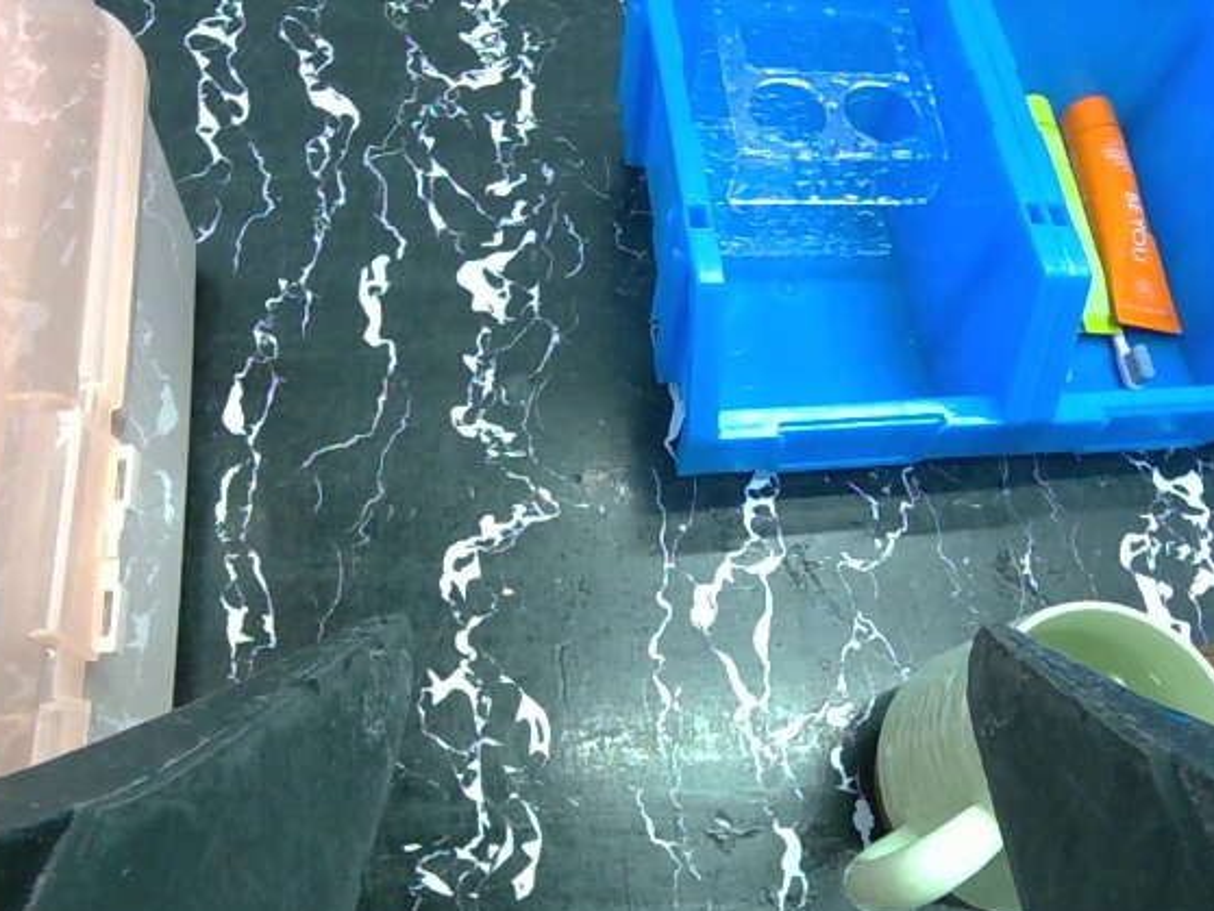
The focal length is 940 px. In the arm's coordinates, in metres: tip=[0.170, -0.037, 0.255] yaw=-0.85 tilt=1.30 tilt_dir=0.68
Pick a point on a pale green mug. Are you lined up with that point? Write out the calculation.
Pale green mug: pixel (938, 857)
Spot straight below the gripper: (594, 828)
Gap right in the image: about 0.098 m
Gap up in the image: about -0.018 m
Image right, in the arm's axes = (cos(yaw), sin(yaw)) = (cos(-0.85), sin(-0.85)) = (0.660, -0.751)
Image up, in the arm's axes = (-sin(yaw), cos(yaw)) = (0.751, 0.660)
Move = gap right * image right + gap up * image up = 0.098 * (0.660, -0.751) + (-0.018) * (0.751, 0.660) = (0.051, -0.085) m
Target = tip + move = (0.170, -0.037) + (0.051, -0.085) = (0.221, -0.122) m
Length of the move = sqrt(0.051^2 + (-0.085)^2) = 0.099 m
Lined up (within 0.02 m)? 0.099 >= 0.02, so no
